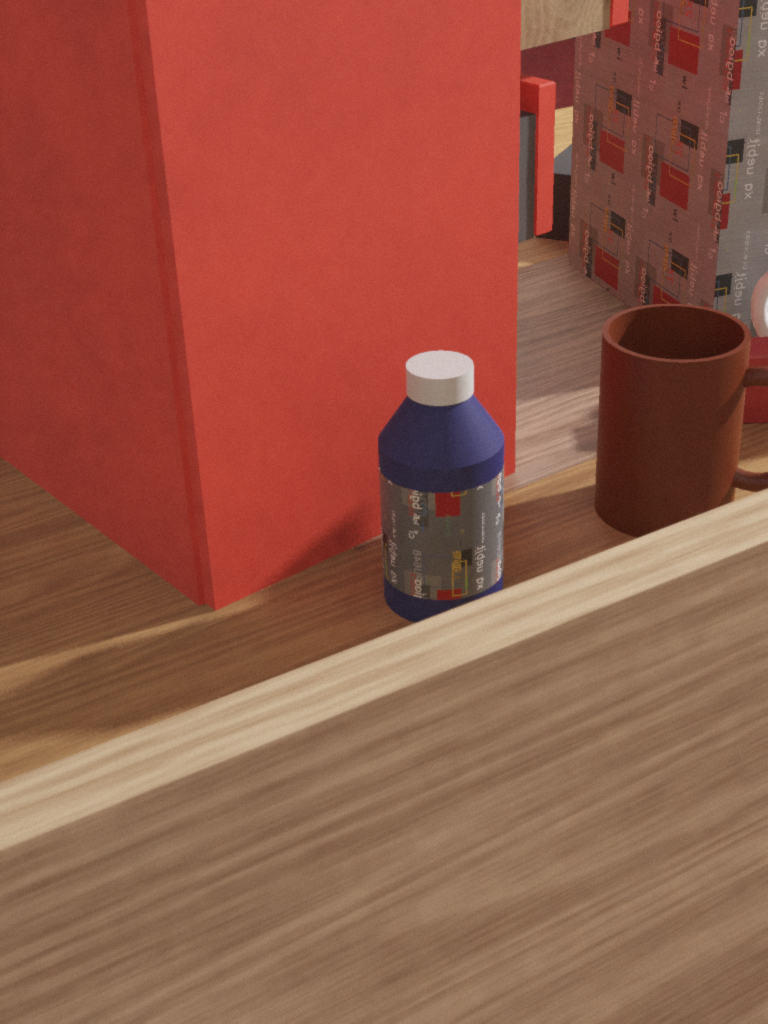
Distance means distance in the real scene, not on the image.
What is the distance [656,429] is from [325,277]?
179 mm

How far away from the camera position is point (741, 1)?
79.9 cm

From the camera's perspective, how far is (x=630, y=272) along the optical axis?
98.4cm

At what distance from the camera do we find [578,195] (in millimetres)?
1034

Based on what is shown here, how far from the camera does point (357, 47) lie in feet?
2.040

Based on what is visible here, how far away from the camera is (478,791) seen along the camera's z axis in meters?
0.357

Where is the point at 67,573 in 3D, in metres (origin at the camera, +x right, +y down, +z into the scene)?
(-0.160, 0.031, 0.726)

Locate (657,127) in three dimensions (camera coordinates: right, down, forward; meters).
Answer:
(0.173, -0.243, 0.911)

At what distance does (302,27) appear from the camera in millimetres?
600

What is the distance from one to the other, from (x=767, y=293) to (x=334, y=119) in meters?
0.347

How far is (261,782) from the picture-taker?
0.316 m

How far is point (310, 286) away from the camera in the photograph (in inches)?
25.78

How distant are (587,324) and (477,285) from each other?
265 millimetres

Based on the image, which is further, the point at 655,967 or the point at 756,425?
the point at 756,425

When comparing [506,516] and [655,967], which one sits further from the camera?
[506,516]

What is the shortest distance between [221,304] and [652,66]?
1.347 feet

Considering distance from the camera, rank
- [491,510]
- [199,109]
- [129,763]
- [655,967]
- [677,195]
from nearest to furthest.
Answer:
[129,763] → [655,967] → [199,109] → [491,510] → [677,195]
